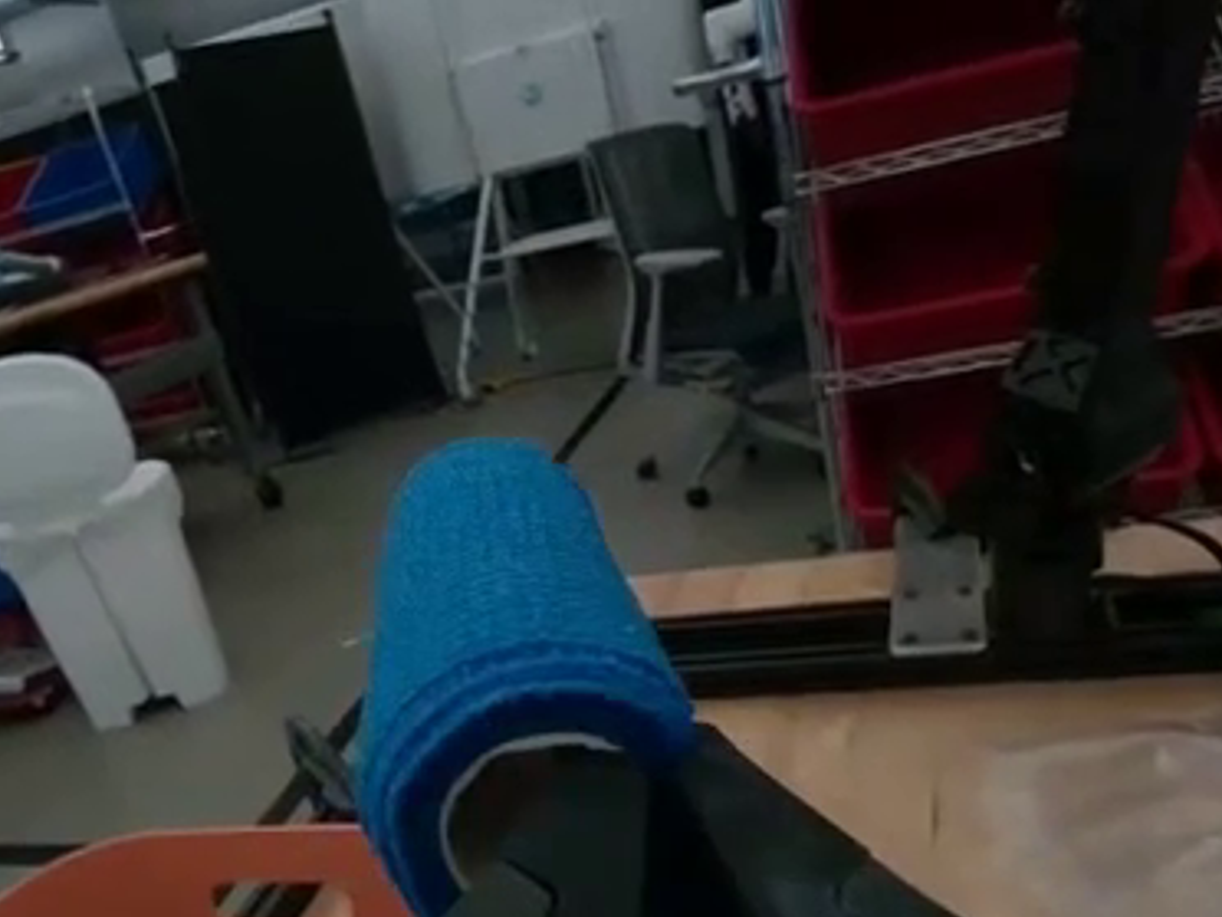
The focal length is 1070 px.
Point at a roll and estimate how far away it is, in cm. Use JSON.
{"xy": [520, 665], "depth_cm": 9.7}
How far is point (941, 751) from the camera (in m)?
0.518
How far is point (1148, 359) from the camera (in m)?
0.482
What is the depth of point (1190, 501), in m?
1.685
